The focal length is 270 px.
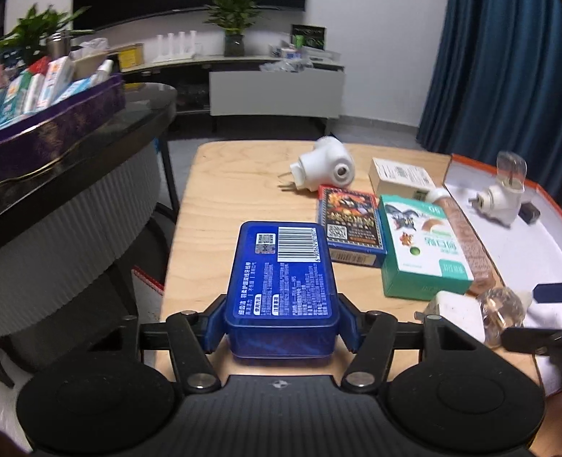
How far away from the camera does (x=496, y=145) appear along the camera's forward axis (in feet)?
3.32

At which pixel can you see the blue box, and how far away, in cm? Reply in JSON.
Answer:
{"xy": [281, 266], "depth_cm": 14.4}

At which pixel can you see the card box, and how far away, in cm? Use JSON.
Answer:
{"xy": [350, 223], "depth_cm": 23.0}

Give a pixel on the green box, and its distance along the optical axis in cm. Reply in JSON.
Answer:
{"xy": [420, 252], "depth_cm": 18.9}

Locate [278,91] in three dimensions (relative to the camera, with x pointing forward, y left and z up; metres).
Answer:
(1.124, 0.010, 0.628)

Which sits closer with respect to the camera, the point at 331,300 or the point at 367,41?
the point at 331,300

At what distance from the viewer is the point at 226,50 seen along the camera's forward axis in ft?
3.80

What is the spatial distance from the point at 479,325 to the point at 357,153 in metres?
0.33

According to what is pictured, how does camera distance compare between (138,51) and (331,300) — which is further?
(138,51)

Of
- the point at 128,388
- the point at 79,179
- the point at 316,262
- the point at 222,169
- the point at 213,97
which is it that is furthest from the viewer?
the point at 213,97

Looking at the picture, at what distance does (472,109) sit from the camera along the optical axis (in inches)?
43.98

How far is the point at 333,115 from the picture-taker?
48.30 inches

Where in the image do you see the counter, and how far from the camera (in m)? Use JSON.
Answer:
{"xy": [225, 194], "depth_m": 0.297}

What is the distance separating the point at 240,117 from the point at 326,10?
0.90 metres

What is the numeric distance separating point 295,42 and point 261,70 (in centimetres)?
42.1

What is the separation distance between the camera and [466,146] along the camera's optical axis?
1.25 m

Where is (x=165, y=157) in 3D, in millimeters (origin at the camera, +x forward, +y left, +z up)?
(678, 317, 196)

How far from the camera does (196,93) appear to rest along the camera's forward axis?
3.998 feet

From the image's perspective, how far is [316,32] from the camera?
1.23m

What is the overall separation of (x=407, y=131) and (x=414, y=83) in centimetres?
37.6

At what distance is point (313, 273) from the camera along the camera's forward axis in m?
0.14
